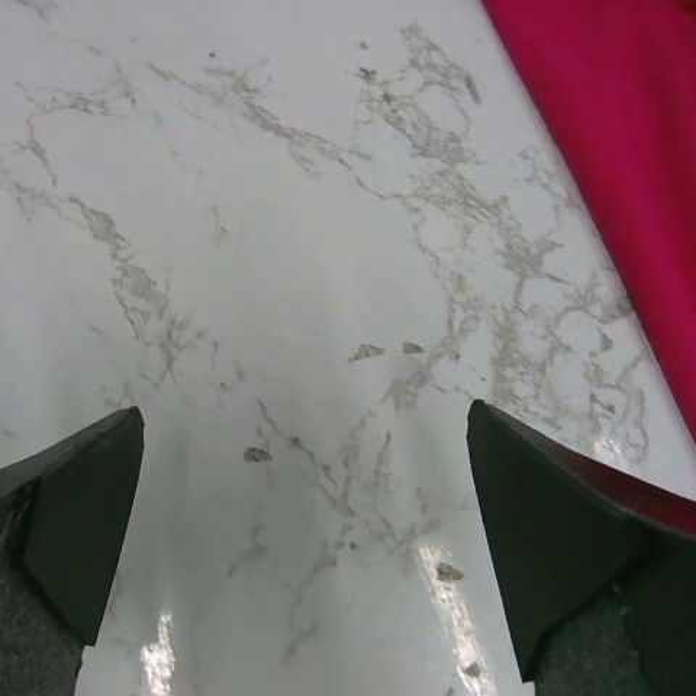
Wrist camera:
After a 9.8cm push forward along its pointing axis, is the end effector still shy of the red cloth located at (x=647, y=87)? Answer: Yes
The red cloth, relative to the gripper: left side or right side? Answer: Right
